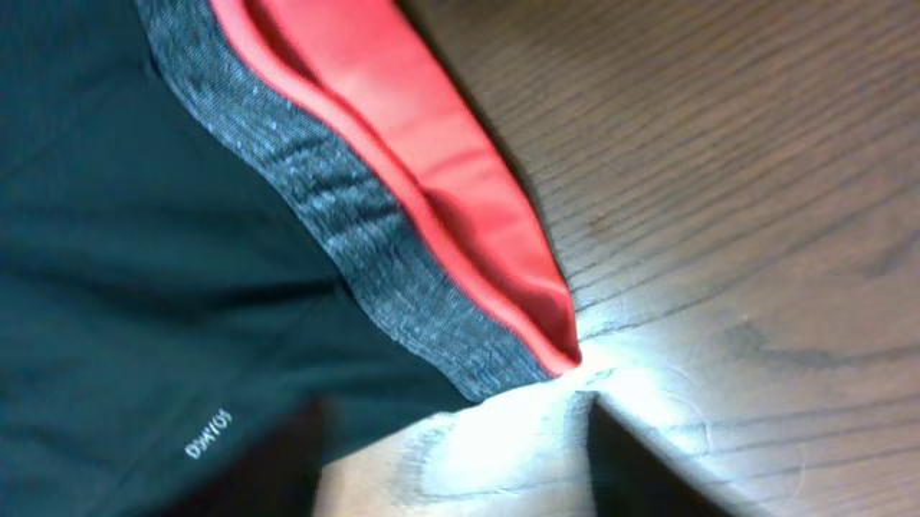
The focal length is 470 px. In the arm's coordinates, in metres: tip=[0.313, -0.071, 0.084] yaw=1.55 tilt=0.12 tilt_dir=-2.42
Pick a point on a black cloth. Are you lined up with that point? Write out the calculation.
Black cloth: at (187, 325)
Where the gripper would land: (475, 273)
Error right in the image: about -0.130 m
Error up in the image: about -0.035 m
Image right, in the arm's axes = (cos(yaw), sin(yaw)) = (cos(1.55), sin(1.55)) = (0.021, 1.000)
Image up, in the arm's axes = (-sin(yaw), cos(yaw)) = (-1.000, 0.021)
Move = error right * image right + error up * image up = -0.130 * (0.021, 1.000) + (-0.035) * (-1.000, 0.021) = (0.032, -0.131) m
Target = tip + move = (0.313, -0.071) + (0.032, -0.131) = (0.345, -0.202) m
Distance to move = sqrt(0.032^2 + (-0.131)^2) = 0.135 m
Lined up (within 0.02 m)? 0.135 >= 0.02, so no
